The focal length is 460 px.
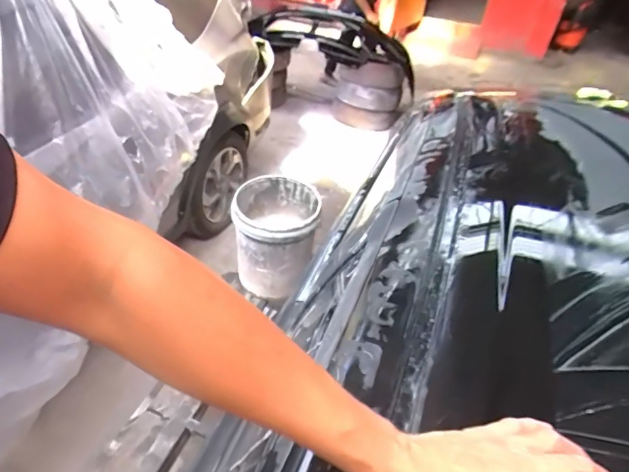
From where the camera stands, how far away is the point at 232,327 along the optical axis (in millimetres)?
292

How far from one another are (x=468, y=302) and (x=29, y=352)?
4.253ft

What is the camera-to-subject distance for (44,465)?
5.470 ft

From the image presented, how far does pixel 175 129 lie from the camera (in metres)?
1.845

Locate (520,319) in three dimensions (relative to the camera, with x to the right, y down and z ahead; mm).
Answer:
(528, 215, 1231)

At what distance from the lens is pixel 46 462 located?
5.499 ft

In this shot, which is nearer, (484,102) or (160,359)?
(160,359)

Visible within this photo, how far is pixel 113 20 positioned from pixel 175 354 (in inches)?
66.62

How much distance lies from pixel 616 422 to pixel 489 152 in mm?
468

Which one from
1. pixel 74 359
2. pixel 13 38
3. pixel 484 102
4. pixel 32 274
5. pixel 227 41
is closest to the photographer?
pixel 32 274

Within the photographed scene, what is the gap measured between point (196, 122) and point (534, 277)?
138.1 cm

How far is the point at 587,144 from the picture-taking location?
905mm

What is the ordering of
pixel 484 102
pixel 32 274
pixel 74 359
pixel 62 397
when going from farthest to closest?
pixel 62 397 > pixel 74 359 > pixel 484 102 > pixel 32 274

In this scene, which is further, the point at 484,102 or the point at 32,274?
the point at 484,102

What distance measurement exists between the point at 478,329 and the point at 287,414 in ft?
3.429

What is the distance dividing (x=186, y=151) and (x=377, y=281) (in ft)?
5.051

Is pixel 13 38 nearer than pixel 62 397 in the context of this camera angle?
Yes

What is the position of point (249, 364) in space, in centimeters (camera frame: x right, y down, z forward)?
(-4.3, 8.3, 29.3)

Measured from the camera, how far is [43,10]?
54.19 inches

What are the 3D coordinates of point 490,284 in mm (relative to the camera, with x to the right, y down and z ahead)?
(482, 134, 1308)

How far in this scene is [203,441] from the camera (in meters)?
1.267

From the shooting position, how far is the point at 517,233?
1.455 m

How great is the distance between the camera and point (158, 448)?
4.027ft
